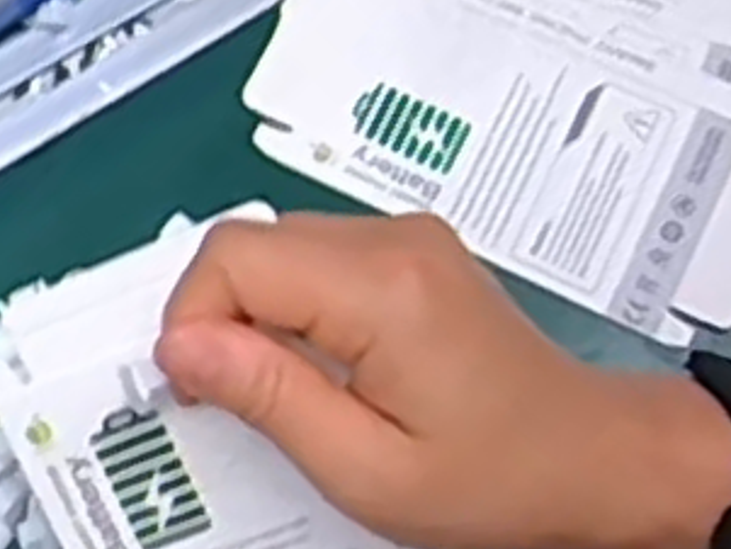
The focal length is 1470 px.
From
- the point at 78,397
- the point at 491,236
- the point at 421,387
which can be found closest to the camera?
the point at 421,387

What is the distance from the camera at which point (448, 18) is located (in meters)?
0.497

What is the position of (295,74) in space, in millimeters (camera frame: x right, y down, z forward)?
(-24, -67, 491)

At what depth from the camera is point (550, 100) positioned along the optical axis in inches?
19.35

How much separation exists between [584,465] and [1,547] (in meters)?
0.173

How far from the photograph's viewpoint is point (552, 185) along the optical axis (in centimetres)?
48.5

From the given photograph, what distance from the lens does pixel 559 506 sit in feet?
1.132

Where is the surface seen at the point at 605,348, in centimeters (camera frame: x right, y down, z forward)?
(7.5, 2.3, 47.7)

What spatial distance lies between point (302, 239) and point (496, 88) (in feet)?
0.567

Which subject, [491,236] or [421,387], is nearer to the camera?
[421,387]

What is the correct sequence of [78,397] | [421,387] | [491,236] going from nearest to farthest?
[421,387]
[78,397]
[491,236]

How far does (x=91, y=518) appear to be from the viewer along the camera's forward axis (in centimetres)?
37.6

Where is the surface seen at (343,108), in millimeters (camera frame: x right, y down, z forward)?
(-7, -55, 487)

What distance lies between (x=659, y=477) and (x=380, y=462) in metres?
0.067

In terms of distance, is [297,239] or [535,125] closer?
[297,239]

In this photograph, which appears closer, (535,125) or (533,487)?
(533,487)

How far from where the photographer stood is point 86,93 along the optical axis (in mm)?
488

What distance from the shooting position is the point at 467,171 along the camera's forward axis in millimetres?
485

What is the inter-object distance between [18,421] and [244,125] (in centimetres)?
15.3

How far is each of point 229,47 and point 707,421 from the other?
21.2 cm

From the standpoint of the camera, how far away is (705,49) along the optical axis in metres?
0.498

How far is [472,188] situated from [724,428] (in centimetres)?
14.1

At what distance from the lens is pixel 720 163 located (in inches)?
19.10
